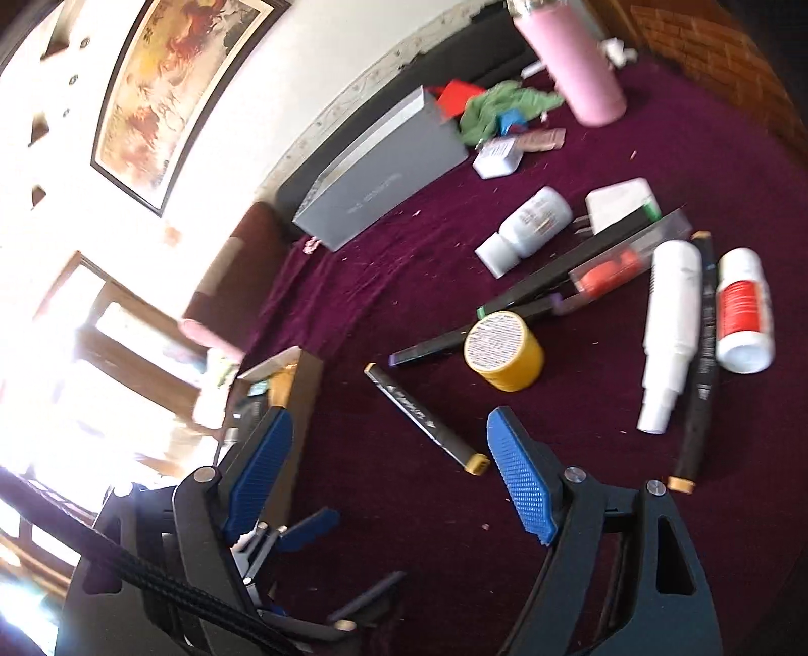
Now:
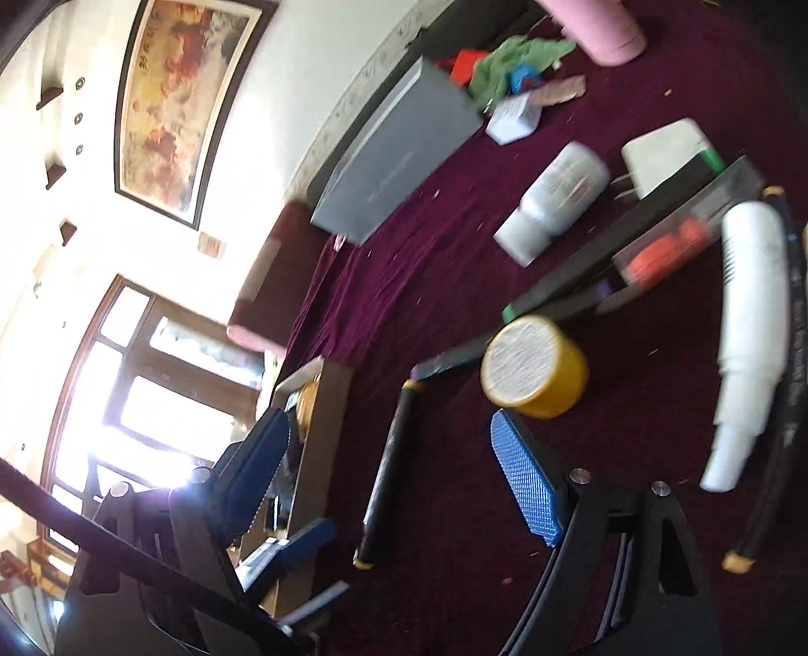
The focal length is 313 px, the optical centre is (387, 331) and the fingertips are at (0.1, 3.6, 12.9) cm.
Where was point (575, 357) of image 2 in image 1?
[535, 344]
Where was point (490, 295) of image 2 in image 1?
[463, 299]
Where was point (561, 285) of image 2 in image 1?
[526, 292]
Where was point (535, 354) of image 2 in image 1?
[506, 338]
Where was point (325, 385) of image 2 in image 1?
[300, 374]
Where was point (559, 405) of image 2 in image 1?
[523, 377]
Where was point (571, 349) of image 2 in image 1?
[533, 337]
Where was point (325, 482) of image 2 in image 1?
[294, 464]
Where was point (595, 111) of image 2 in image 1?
[569, 162]
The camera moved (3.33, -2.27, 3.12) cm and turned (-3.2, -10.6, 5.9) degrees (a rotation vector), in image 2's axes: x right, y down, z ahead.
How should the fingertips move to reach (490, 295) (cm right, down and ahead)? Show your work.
Same point in image 1: (463, 299)
Lens distortion: too large to triangulate
Estimated depth ~ 19.6 cm
Right of the camera ~ 6.7 cm
Down from the camera ~ -2.4 cm
From the fingertips = (right, down, depth) - fingertips = (6.7, -2.4, 19.6) - (0.1, 3.6, 12.9) = (6.6, -6.0, 6.7) cm
Is that point where the fingertips would close? no
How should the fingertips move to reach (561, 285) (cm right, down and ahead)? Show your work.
Same point in image 1: (526, 292)
Lens distortion: too large to triangulate
Estimated depth ~ 12.7 cm
Right of the camera ~ 8.0 cm
Down from the camera ~ -2.1 cm
From the fingertips = (right, down, depth) - fingertips = (8.0, -2.1, 12.7) - (0.1, 3.6, 12.9) = (7.9, -5.7, -0.2) cm
Is that point where the fingertips would close? no
